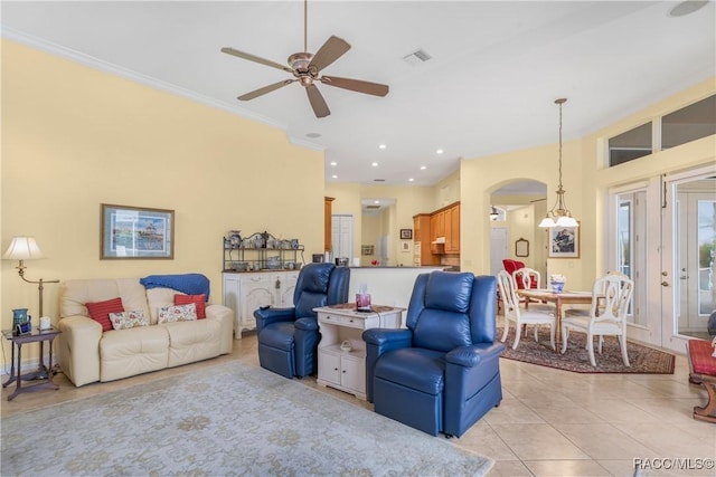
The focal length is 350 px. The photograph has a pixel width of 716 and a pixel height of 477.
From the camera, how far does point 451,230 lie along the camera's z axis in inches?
326

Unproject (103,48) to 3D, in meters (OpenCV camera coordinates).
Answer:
(-2.76, -2.06, 3.79)

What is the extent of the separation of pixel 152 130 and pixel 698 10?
19.2ft

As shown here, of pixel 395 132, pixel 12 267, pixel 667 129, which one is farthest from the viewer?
pixel 395 132

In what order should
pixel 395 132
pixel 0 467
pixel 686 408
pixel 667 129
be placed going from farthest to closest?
pixel 395 132, pixel 667 129, pixel 686 408, pixel 0 467

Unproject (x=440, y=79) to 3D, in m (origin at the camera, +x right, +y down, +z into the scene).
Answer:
(1.00, -1.93, 4.25)

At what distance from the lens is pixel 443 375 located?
2.44m

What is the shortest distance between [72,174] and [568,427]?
5.41 m

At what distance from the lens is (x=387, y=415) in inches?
106

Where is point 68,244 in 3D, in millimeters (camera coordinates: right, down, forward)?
(-3225, 62, 3896)

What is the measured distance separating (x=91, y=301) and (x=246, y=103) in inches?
130

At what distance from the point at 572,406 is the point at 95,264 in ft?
16.9

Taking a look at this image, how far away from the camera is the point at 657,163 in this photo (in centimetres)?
473

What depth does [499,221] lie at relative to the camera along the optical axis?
11078mm

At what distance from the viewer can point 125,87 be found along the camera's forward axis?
14.2 feet

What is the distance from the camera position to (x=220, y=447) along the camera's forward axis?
2.34 metres

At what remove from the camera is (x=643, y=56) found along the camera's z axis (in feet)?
12.3

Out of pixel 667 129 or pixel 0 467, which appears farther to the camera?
pixel 667 129

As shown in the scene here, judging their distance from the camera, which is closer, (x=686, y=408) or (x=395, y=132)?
(x=686, y=408)

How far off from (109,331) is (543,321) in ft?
16.8

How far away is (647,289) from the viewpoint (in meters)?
5.01

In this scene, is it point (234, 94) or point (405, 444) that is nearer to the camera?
point (405, 444)

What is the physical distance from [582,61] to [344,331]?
12.8 ft
